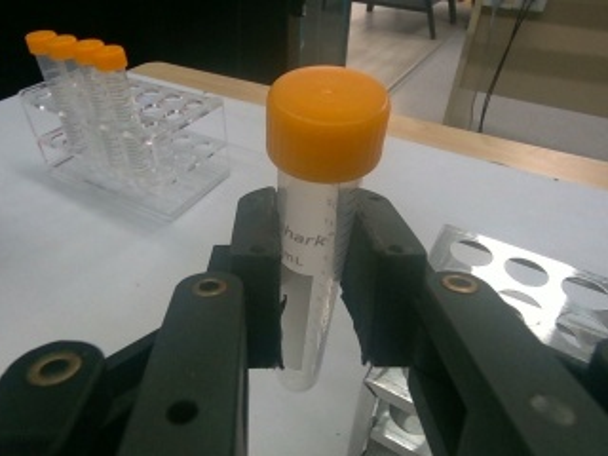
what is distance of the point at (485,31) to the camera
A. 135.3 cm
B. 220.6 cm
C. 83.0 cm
A.
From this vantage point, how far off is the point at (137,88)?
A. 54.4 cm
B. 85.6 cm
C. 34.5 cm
C.
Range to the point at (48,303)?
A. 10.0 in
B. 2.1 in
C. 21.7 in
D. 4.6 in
A.
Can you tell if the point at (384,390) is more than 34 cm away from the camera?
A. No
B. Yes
A.
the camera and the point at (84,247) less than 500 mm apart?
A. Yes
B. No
A.
